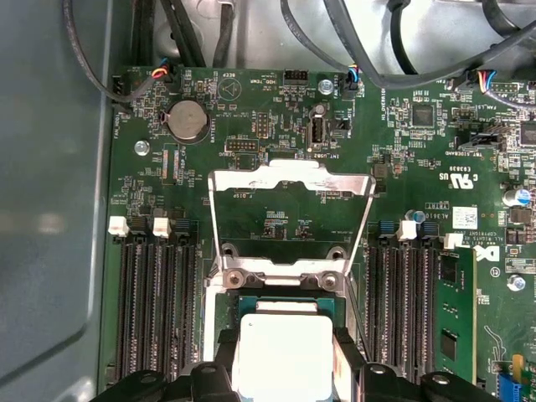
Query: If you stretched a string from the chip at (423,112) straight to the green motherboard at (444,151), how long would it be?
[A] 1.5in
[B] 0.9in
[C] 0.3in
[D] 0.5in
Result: B
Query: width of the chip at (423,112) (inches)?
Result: 0.4in
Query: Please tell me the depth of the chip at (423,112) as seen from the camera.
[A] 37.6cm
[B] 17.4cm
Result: B
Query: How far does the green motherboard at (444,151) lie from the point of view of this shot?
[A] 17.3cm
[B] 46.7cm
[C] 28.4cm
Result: A
